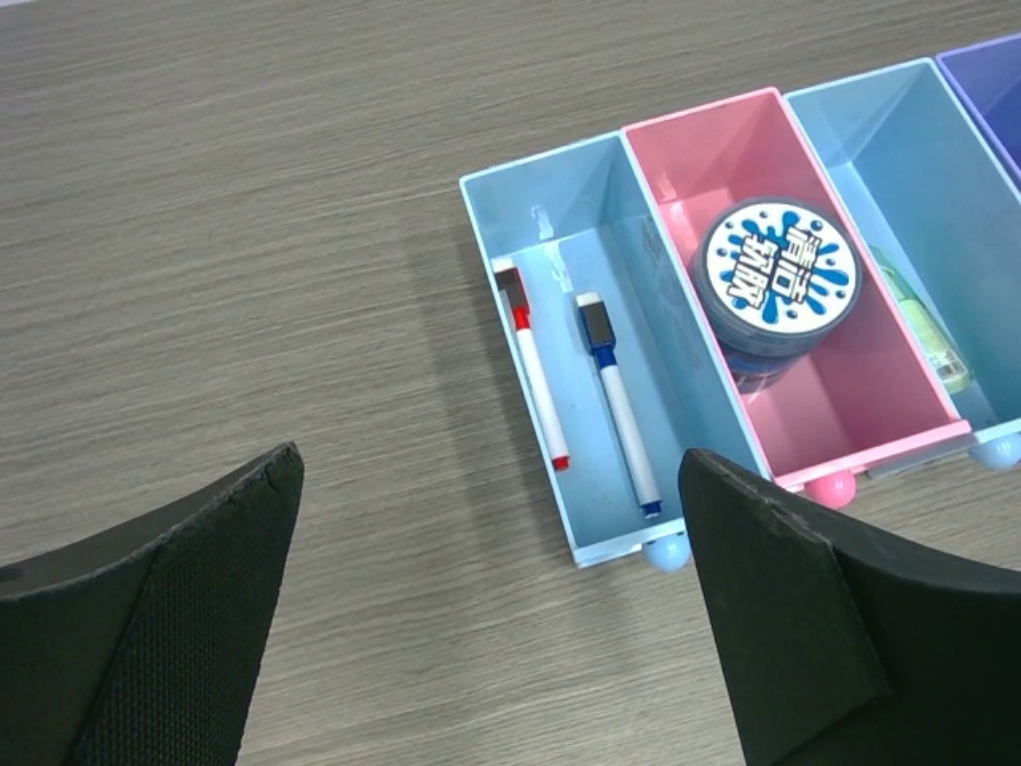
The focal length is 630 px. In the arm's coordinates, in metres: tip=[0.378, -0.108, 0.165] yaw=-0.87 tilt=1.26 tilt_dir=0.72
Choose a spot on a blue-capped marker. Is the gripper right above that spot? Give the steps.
Blue-capped marker: pixel (597, 327)
Spot straight below the gripper: (515, 547)
Gap right in the image ≈ 0.040 m
Gap up in the image ≈ 0.100 m
Image right, in the arm's axes = (cos(yaw), sin(yaw)) = (cos(-0.87), sin(-0.87)) = (0.645, -0.764)
Image up, in the arm's axes = (-sin(yaw), cos(yaw)) = (0.764, 0.645)
Move = gap right * image right + gap up * image up = 0.040 * (0.645, -0.764) + 0.100 * (0.764, 0.645) = (0.102, 0.034) m
Goal = tip + move = (0.378, -0.108) + (0.102, 0.034) = (0.480, -0.074) m
Distance to move = sqrt(0.102^2 + 0.034^2) = 0.108 m
Lined up (within 0.02 m)? 0.108 >= 0.02, so no
